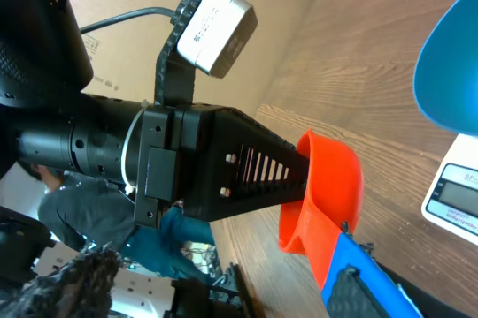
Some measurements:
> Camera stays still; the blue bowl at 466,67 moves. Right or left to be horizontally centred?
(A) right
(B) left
B
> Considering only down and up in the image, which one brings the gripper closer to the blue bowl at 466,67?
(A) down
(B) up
B
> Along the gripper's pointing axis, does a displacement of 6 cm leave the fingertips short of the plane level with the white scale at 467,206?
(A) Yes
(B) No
A
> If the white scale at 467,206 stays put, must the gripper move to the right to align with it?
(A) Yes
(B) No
A
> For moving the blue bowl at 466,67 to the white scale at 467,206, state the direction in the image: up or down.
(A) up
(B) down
B
